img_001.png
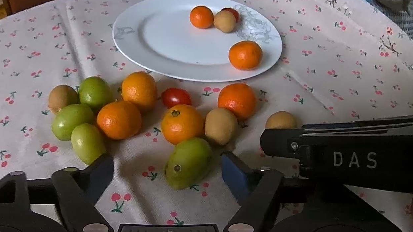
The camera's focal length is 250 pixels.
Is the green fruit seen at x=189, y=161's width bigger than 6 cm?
no
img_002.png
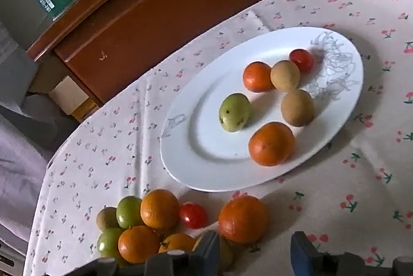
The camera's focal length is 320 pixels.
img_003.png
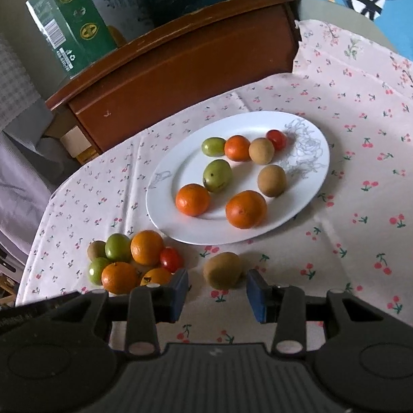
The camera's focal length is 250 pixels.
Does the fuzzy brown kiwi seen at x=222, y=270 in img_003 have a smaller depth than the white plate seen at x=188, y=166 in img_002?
yes
